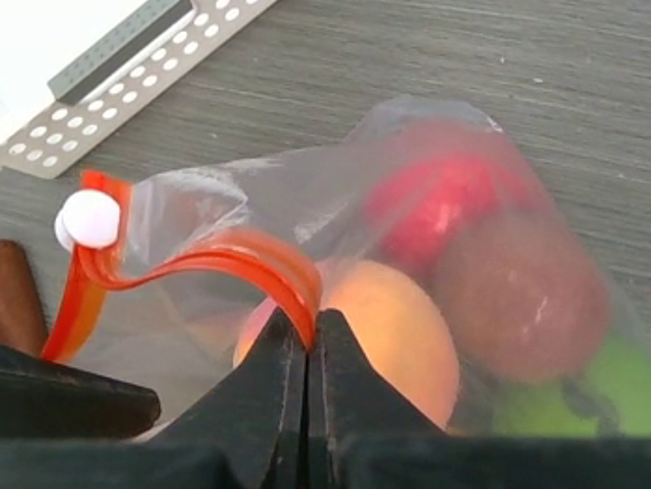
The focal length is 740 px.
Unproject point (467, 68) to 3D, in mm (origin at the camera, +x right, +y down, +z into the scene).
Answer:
(75, -94, 390)

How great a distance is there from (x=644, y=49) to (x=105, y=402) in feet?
1.03

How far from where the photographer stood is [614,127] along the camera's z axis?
368 mm

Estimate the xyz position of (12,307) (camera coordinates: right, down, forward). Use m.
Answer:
(-0.180, 0.036, 0.418)

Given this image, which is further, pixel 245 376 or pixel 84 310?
pixel 84 310

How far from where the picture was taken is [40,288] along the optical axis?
0.43m

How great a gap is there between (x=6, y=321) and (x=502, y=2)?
32.8cm

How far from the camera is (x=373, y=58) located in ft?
1.32

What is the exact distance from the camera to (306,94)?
0.41m

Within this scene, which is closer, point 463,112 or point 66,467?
point 66,467

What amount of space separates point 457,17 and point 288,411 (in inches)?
13.55

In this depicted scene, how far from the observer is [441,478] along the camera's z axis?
1.33 inches

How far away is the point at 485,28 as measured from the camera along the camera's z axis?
0.39m

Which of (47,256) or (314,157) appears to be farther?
(47,256)

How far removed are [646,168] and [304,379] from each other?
0.31 meters

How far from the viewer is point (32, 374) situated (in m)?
0.19

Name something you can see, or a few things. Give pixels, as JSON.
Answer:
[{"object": "zipper", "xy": [198, 264]}]

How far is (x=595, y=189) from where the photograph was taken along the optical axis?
365 mm
